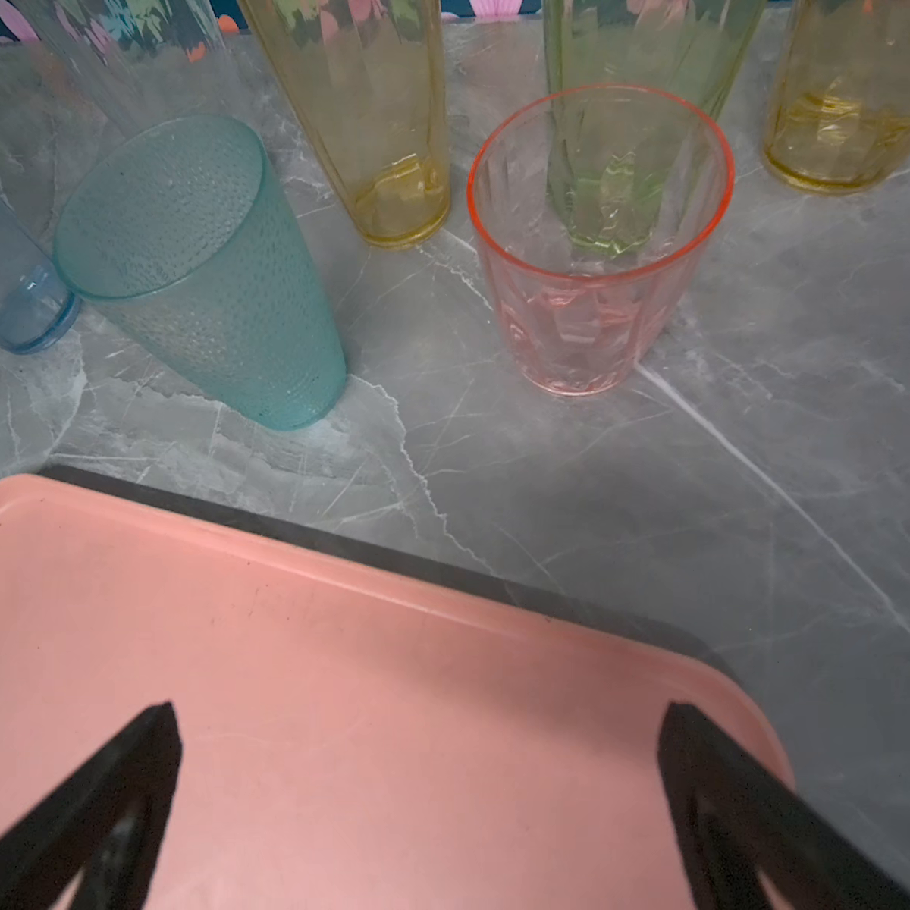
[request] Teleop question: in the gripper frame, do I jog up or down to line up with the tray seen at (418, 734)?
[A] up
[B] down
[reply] [B]
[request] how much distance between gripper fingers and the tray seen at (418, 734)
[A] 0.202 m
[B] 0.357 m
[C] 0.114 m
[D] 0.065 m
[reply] [C]
